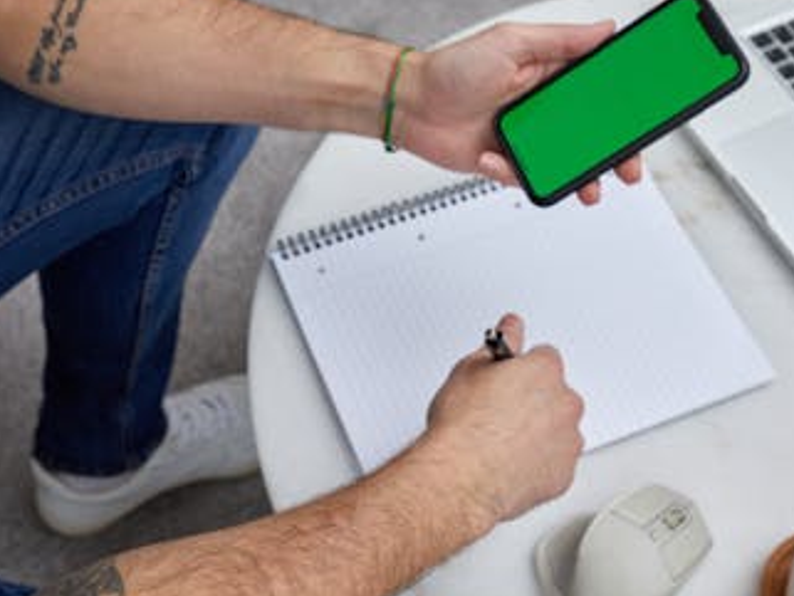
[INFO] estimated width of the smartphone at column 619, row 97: 66 mm
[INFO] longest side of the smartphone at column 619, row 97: 156 mm
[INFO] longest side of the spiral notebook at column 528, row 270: 296 mm
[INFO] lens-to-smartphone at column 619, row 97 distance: 1095 mm
